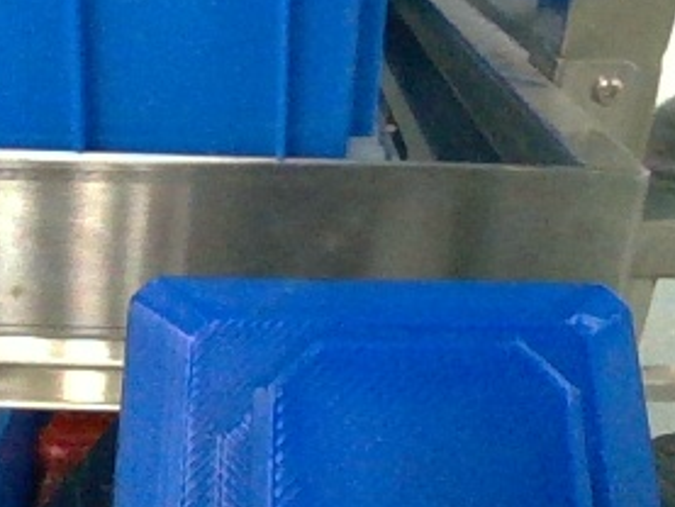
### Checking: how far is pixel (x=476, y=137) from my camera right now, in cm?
Approximately 46.3 centimeters

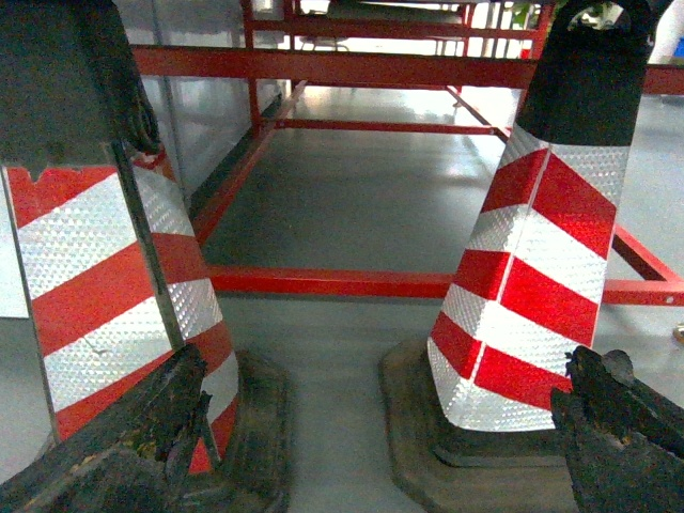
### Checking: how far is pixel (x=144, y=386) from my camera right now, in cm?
Approximately 8.8 centimeters

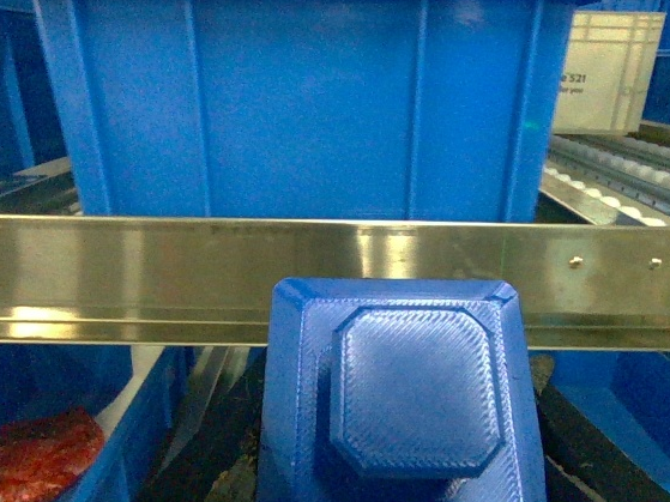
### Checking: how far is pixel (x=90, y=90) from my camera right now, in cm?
Approximately 29.5 centimeters

